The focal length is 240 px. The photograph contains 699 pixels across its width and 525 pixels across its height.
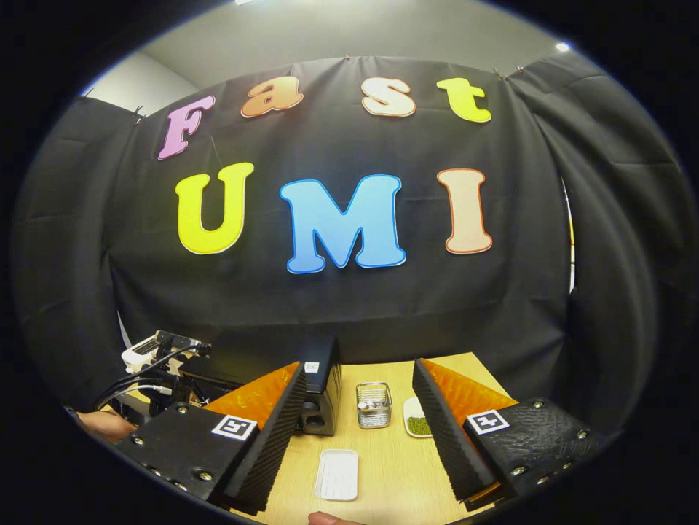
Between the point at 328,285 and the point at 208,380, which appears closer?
the point at 208,380

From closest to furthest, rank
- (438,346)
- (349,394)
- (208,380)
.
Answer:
(208,380) < (349,394) < (438,346)

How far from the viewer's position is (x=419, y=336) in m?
0.633

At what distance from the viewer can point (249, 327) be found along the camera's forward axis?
25.25 inches

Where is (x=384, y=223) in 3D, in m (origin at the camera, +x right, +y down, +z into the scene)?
(0.091, -0.116, 0.599)

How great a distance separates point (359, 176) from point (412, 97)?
39.7cm

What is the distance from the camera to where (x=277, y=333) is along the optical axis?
0.641 metres

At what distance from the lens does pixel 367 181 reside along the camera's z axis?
23.18 inches

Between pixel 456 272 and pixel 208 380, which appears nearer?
pixel 208 380

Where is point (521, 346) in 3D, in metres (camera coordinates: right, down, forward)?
(0.583, 0.320, 0.579)

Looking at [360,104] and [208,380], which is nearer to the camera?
[208,380]

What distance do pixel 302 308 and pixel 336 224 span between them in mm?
275

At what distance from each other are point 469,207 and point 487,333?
0.453 metres

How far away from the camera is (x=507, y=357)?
0.599 m

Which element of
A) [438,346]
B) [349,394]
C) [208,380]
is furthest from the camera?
[438,346]

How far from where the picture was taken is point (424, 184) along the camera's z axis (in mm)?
586

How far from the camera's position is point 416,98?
21.97 inches

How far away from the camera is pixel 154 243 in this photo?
2.023 ft

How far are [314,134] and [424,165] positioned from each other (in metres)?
0.331

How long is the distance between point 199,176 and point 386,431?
3.107 feet

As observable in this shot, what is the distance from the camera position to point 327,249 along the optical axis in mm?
609

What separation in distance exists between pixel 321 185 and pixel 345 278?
29.3cm

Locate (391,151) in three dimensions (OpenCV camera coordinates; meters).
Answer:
(0.116, -0.355, 0.580)
